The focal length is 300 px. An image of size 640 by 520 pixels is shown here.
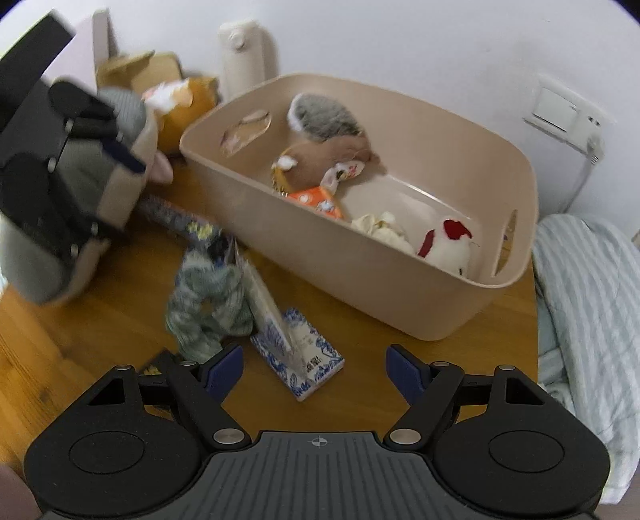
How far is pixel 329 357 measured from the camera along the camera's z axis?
23.4 centimetres

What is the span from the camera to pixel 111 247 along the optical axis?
273mm

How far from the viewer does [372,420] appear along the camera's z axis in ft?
0.697

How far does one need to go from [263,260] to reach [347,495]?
0.251m

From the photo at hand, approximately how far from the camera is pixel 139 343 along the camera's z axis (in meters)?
0.216

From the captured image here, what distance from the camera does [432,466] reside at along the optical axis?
0.155 feet

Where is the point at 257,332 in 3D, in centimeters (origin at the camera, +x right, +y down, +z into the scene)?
(-5.8, 4.2, 23.6)

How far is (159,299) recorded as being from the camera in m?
0.240

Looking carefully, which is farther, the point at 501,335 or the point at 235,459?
the point at 501,335

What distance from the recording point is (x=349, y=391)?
0.225 metres

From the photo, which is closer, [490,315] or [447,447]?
[447,447]

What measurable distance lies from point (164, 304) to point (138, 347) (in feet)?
0.151

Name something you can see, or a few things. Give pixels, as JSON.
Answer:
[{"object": "blue-patterned packet", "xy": [308, 359]}]

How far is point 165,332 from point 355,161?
251mm

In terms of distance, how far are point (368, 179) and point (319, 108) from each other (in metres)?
0.097

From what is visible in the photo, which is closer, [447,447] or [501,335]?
[447,447]

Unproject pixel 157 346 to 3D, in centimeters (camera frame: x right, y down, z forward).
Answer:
(-14.6, 5.6, 21.9)

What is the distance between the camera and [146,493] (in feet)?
0.115
